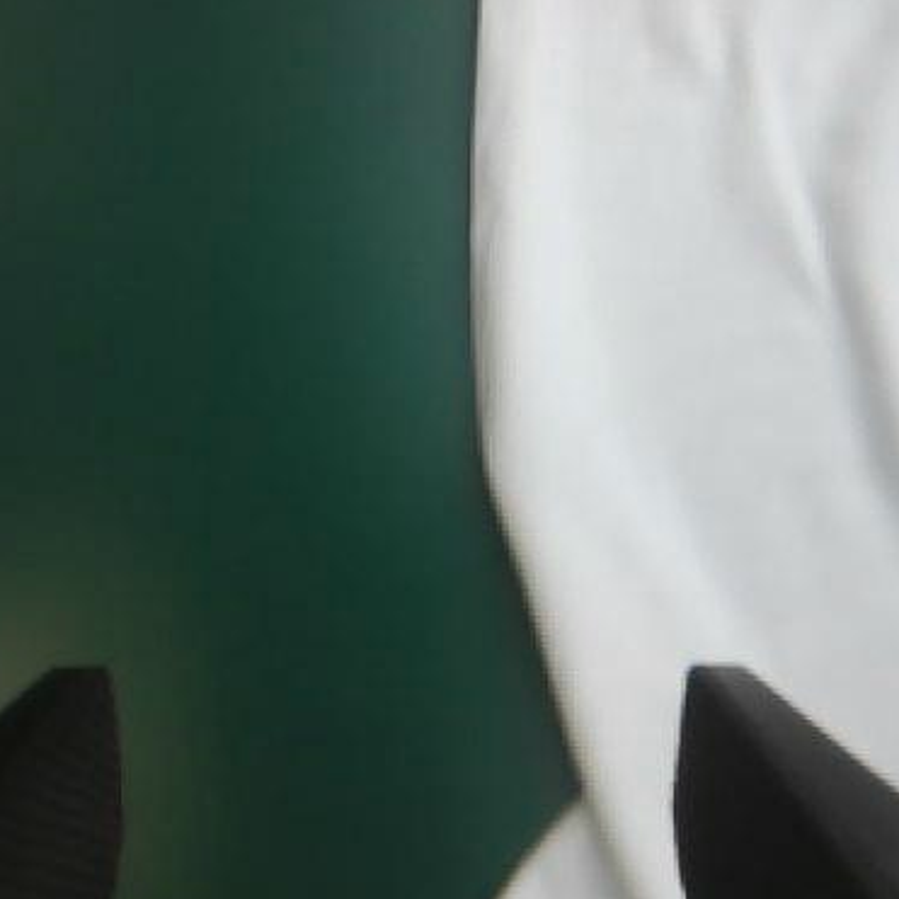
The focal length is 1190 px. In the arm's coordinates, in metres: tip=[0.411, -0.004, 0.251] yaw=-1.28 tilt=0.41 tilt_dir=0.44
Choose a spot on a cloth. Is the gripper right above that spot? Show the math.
Cloth: at (827, 178)
Going straight down, the gripper lands at: (449, 590)
Gap right in the picture ≈ 0.095 m
Gap up in the picture ≈ 0.099 m
Picture right, in the arm's axes = (cos(yaw), sin(yaw)) = (cos(-1.28), sin(-1.28)) = (0.287, -0.958)
Picture up, in the arm's axes = (-sin(yaw), cos(yaw)) = (0.958, 0.287)
Move = gap right × picture right + gap up × picture up = 0.095 × (0.287, -0.958) + 0.099 × (0.958, 0.287) = (0.122, -0.063) m
New position = tip + move = (0.411, -0.004) + (0.122, -0.063) = (0.533, -0.067) m
Distance to move = √(0.122² + (-0.063)²) = 0.137 m
Lined up (within 0.02 m)? 0.137 ≥ 0.02, so no
